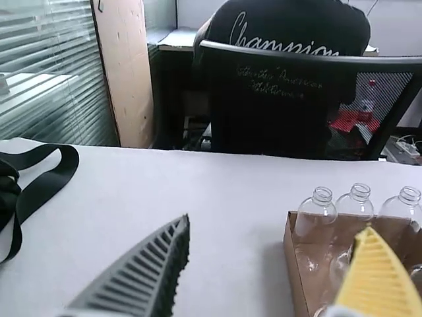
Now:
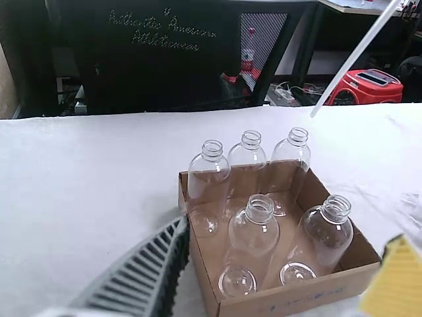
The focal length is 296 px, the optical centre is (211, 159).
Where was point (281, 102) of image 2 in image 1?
[402, 156]
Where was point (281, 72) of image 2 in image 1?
[406, 124]
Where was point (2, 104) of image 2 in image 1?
[145, 135]
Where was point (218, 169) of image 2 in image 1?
[325, 213]
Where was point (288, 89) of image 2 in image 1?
[413, 143]
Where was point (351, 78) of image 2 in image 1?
out of view
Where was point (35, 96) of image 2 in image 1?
[166, 130]
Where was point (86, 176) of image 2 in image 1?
[208, 202]
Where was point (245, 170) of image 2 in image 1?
[351, 219]
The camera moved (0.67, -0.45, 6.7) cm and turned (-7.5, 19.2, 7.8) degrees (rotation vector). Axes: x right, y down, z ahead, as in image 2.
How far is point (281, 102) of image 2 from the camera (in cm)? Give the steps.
Match in image 1: (402, 156)
Lens distortion: small
With the camera's turn undone = (402, 156) rotated by (7.5, -19.2, -7.8) degrees = (280, 103)
Disparity in x = 280 - 281 = -1 px, too small to triangulate
Depth ≈ 228.5 cm
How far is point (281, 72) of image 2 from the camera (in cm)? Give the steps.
Match in image 1: (406, 124)
Lens distortion: small
With the camera's turn undone = (406, 124) rotated by (7.5, -19.2, -7.8) degrees = (281, 74)
Disparity in y = 74 - 72 = 2 px, too small to triangulate
Depth ≈ 261.9 cm
